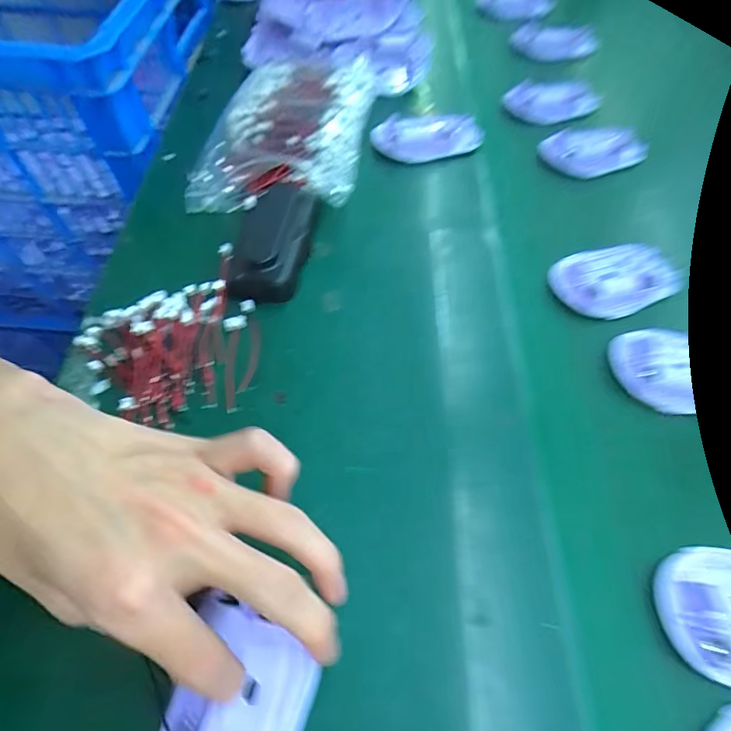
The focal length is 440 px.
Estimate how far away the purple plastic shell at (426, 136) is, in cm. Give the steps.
Endpoints: (369, 140), (483, 138)
Real size ≈ 10.7 cm
Apparent size = √((483 − 369)² + (140 − 138)²) = 114 px
Depth = focal length × real size / apparent size = 440 × 10.7 / 114 = 41.3 cm
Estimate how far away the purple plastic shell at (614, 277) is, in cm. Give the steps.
Endpoints: (553, 295), (679, 273)
Real size ≈ 9.5 cm
Apparent size = √((679 − 553)² + (295 − 273)²) = 128 px
Depth = focal length × real size / apparent size = 440 × 9.5 / 128 = 32.7 cm
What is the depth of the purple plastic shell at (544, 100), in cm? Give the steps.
Endpoints: (500, 103), (600, 103)
Real size ≈ 10.1 cm
Apparent size = 600 − 500 = 100 px
Depth = focal length × real size / apparent size = 440 × 10.1 / 100 = 44.4 cm
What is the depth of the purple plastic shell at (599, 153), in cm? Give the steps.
Endpoints: (538, 155), (647, 149)
Real size ≈ 10.1 cm
Apparent size = √((647 − 538)² + (155 − 149)²) = 109 px
Depth = focal length × real size / apparent size = 440 × 10.1 / 109 = 40.8 cm
